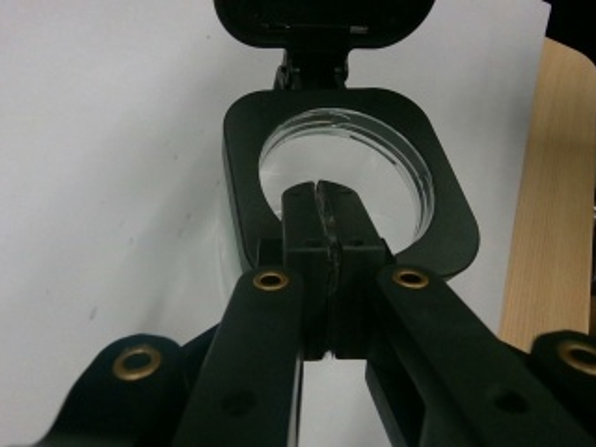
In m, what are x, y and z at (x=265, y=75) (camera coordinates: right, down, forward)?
(-0.021, -0.095, 0.260)

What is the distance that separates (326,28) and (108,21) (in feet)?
0.61

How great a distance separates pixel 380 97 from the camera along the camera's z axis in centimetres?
14.5

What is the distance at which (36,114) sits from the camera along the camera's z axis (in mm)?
210

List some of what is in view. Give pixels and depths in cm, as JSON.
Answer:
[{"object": "lid", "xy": [321, 19], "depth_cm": 13.5}]

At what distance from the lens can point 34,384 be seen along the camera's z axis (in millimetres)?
153

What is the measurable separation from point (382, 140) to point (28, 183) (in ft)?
0.55

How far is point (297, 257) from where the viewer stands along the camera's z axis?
83mm

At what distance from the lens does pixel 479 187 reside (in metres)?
0.25

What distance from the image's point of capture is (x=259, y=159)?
10.9 cm

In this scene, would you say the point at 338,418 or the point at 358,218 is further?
the point at 338,418

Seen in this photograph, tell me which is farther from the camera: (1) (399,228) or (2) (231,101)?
(2) (231,101)

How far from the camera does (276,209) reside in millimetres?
111

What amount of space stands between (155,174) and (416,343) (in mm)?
180

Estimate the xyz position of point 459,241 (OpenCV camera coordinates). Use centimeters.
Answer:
(4.8, 0.5, 12.2)

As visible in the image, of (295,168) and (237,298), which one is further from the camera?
(295,168)

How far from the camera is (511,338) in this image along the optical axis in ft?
0.74
